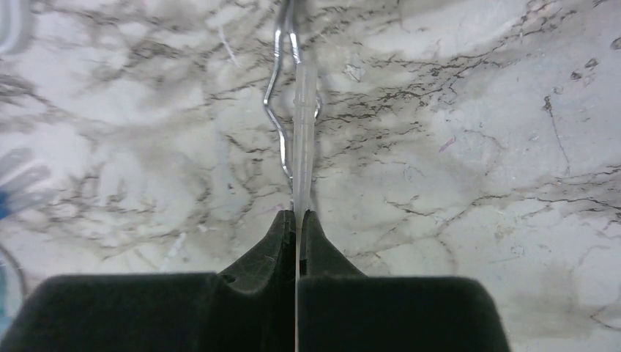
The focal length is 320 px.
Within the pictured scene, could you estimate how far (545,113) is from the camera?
6.29 inches

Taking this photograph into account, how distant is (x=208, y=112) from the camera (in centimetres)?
21.1

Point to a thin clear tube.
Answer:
(302, 132)

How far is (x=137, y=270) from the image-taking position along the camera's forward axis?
0.28 meters

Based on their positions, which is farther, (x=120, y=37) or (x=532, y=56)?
(x=120, y=37)

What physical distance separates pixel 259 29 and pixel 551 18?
0.15 metres

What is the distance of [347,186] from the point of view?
202mm

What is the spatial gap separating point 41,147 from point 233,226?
0.597ft

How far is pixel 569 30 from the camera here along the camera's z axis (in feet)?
0.48

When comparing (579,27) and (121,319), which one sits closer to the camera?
(121,319)

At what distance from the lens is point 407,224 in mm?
199

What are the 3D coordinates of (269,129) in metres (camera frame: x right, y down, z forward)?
(-0.027, -0.031, 0.203)

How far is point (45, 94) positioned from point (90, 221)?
11.0 cm

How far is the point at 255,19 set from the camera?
7.22 inches

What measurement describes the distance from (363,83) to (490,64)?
0.06 m

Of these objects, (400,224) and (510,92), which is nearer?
(510,92)

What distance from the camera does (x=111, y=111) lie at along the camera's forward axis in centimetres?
23.2

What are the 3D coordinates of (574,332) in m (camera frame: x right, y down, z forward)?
(0.161, 0.095, 0.193)
